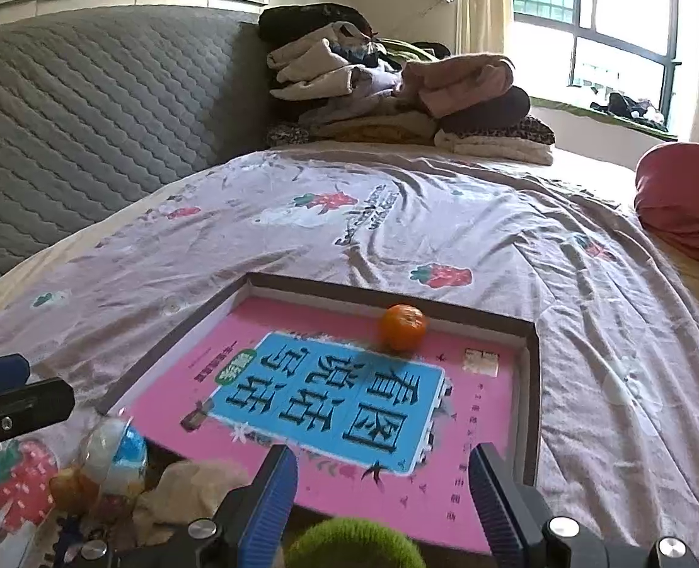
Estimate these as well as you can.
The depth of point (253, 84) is 124 centimeters.
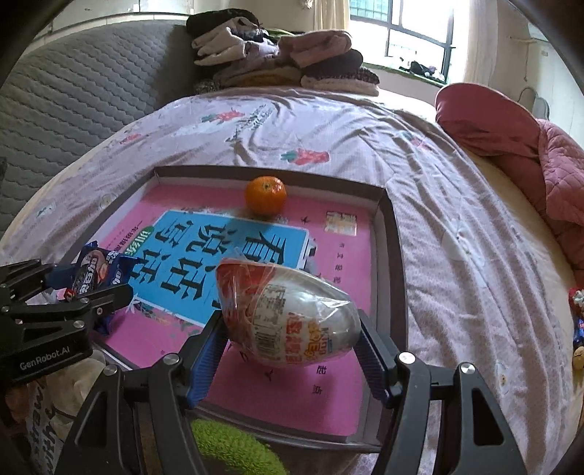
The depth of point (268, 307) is 9 centimeters.
